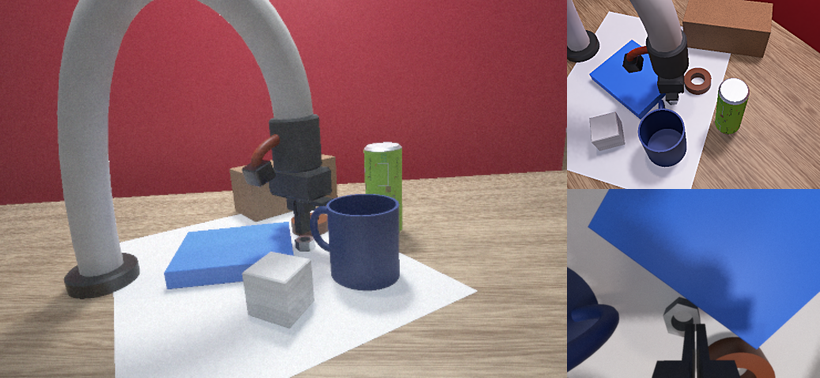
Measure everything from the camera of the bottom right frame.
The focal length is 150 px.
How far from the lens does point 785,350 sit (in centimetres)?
13.5

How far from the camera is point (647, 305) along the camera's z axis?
0.12 m

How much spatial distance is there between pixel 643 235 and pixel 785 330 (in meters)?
0.14

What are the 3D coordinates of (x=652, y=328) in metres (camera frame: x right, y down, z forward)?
(-0.035, 0.039, 0.128)

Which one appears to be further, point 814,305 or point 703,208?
point 814,305

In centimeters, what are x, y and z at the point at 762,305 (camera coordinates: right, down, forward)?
(4.5, 1.4, 9.6)

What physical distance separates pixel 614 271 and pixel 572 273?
0.03m

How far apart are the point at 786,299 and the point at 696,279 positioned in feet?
0.19

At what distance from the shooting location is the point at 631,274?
0.11 metres

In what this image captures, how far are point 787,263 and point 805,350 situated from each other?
0.321 ft

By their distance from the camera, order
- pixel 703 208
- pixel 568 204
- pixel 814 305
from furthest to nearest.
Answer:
pixel 814 305
pixel 568 204
pixel 703 208

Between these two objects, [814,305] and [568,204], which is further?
[814,305]

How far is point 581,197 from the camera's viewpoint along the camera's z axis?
99 mm

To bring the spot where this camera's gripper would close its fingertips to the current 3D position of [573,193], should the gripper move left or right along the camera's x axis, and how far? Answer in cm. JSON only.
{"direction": "left", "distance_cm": 8.0}

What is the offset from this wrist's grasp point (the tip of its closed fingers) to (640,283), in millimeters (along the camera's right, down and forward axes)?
(-43, -37, 10)

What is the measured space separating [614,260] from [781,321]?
4.94 inches

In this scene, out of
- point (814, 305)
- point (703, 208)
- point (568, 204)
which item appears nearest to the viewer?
point (703, 208)

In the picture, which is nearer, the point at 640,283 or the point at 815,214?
the point at 815,214

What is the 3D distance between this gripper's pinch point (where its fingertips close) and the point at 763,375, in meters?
0.07

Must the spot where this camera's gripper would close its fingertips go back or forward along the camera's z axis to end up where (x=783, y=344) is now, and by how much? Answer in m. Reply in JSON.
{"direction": "forward", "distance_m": 0.028}

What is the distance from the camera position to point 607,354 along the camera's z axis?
5.30 inches

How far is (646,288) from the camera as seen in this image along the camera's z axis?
0.384 feet

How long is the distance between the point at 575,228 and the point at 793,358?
0.683 ft

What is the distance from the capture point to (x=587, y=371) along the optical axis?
140mm

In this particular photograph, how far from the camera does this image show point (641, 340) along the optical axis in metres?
0.13

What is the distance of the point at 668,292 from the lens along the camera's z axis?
0.388 feet

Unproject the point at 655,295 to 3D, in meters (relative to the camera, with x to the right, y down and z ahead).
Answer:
(-0.031, 0.010, 0.119)
